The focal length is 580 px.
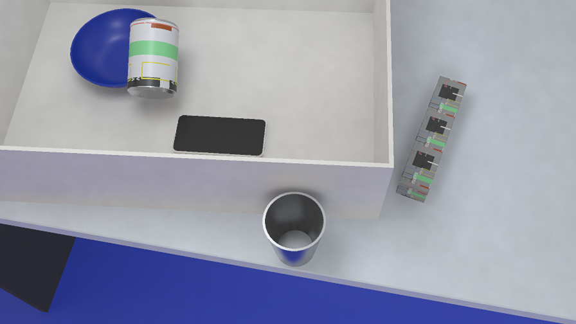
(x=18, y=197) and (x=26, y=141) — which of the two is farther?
(x=26, y=141)

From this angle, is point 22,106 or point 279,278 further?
point 279,278

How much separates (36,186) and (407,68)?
612 millimetres

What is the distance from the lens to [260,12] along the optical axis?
1.035 meters

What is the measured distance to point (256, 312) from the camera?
154.9 cm

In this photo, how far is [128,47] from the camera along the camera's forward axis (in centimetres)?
100.0

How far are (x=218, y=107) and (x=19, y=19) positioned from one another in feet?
1.186

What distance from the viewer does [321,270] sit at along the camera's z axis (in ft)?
2.676

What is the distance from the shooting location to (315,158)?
0.896 meters

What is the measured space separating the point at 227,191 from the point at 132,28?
296 mm

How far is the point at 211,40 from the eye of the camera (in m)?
1.008

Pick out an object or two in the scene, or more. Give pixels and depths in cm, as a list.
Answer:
- bowl (105, 47): 99.8 cm
- box (431, 139): 86.5 cm
- phone (220, 136): 90.8 cm
- cup (294, 227): 83.3 cm

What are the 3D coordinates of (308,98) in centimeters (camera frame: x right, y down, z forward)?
(3.3, -10.4, 94.7)

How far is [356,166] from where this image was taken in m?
0.702

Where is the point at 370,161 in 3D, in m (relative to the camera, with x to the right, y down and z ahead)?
(0.128, -0.001, 0.891)

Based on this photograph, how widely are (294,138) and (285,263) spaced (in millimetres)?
206

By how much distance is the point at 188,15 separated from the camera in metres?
1.036

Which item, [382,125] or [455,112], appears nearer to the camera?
[382,125]
